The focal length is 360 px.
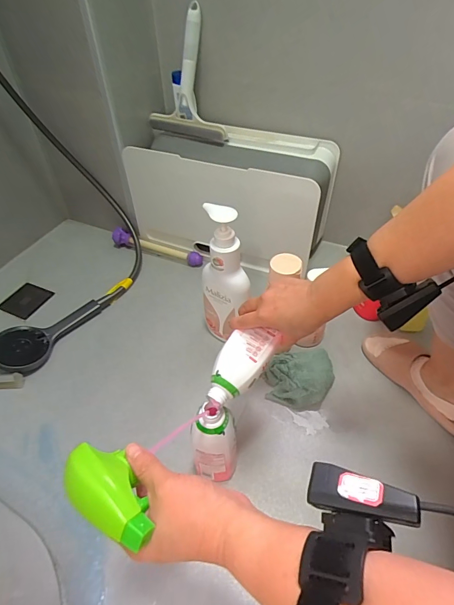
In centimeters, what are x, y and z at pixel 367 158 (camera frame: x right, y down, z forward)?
(32.6, -33.6, 84.4)

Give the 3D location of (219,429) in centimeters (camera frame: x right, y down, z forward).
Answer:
(-1.0, 17.1, 49.0)

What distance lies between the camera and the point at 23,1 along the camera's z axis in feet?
2.71

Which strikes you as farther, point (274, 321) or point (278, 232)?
point (278, 232)

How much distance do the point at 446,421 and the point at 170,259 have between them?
0.73m

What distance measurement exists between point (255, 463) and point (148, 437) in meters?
0.20

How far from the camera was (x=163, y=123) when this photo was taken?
93.6 centimetres

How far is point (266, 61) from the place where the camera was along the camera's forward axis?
0.78m

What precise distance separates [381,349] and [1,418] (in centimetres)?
75.2

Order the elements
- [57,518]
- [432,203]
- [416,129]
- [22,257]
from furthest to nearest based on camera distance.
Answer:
[22,257] → [416,129] → [57,518] → [432,203]

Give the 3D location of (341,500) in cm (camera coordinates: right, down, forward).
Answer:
(7.5, 13.1, 24.0)

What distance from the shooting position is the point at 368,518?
22.8 cm

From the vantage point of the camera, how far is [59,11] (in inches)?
33.66

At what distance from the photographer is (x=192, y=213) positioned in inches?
35.91

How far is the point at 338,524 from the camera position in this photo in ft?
0.77

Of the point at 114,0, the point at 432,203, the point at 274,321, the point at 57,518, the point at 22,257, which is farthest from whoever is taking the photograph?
the point at 22,257

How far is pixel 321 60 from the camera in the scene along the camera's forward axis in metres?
0.70

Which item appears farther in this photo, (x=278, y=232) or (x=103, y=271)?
(x=103, y=271)

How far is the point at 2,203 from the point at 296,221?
0.83 meters

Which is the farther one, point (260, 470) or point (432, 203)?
point (260, 470)

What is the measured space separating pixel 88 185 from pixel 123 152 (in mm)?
196

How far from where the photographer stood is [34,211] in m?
1.07

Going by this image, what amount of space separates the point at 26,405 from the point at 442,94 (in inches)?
40.29
